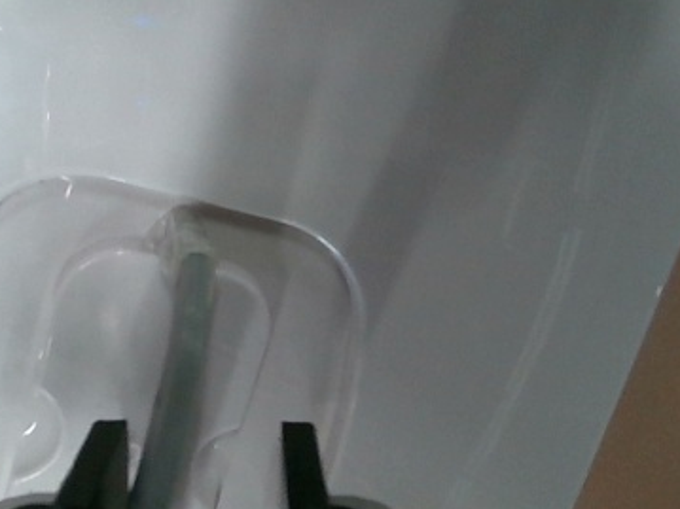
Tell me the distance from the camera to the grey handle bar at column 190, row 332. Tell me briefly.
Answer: Maybe 172 mm.
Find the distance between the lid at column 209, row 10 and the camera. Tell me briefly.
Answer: It's about 166 mm away.
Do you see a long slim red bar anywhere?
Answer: No.
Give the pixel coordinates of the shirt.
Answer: I can't find the shirt in this picture.
